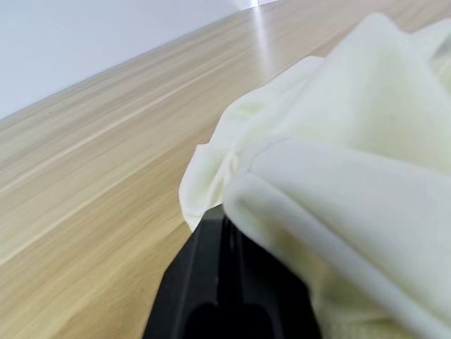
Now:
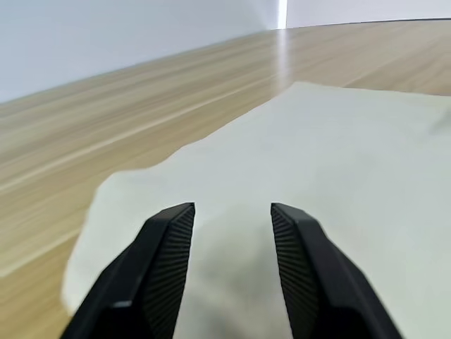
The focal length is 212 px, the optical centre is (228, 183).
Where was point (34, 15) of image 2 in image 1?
out of view
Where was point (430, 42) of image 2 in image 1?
out of view
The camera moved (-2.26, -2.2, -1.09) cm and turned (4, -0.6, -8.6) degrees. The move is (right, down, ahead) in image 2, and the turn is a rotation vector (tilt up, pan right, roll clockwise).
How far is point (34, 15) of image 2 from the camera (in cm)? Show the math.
Same point in image 1: out of view, so can't triangulate
Depth: about 38.1 cm
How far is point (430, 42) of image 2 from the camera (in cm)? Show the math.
Same point in image 1: out of view, so can't triangulate
Depth: about 39.3 cm
